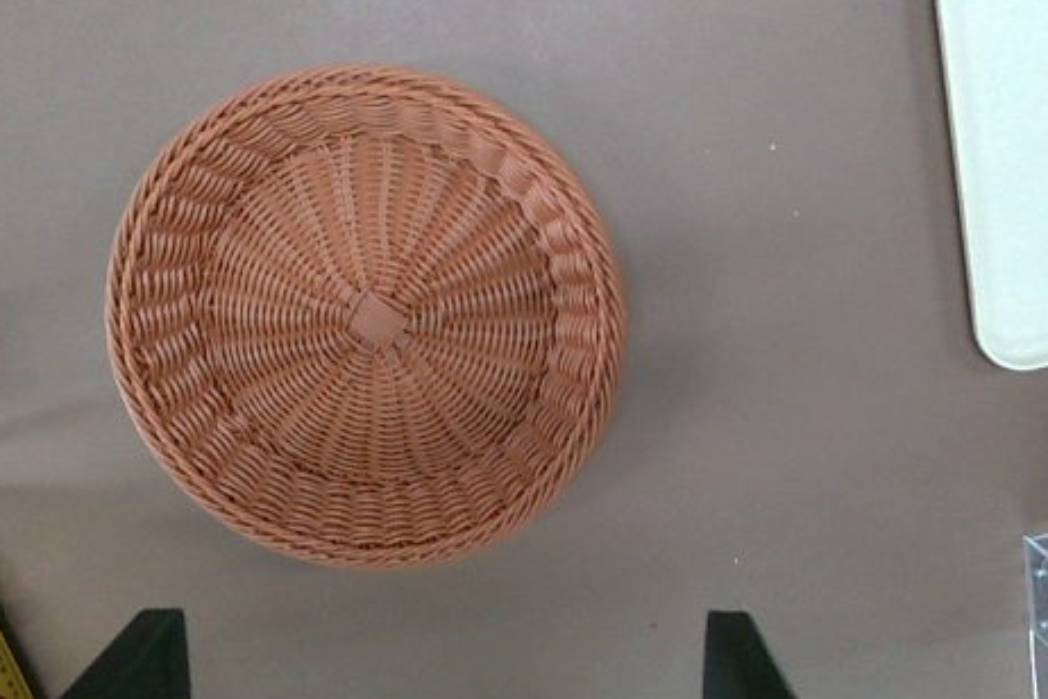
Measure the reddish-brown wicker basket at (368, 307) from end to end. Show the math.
Actual size ≈ 28.9 cm
Edges: (107, 316), (622, 316)
Size in pixels = 622 - 107 = 515 px
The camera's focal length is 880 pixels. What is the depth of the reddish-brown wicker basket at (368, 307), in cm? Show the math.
Distance = focal length · actual size / size in pixels = 880 · 28.9 / 515 = 49.4 cm
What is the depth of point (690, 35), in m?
0.510
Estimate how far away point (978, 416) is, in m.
0.573
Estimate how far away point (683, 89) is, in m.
0.518
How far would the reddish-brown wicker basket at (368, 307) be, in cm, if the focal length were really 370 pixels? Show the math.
Distance = focal length · actual size / size in pixels = 370 · 28.9 / 515 = 20.8 cm
